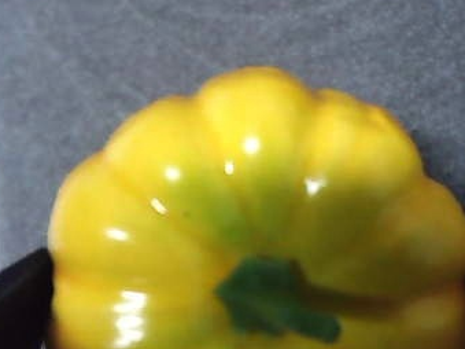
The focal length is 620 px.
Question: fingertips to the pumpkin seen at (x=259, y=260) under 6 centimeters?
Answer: yes

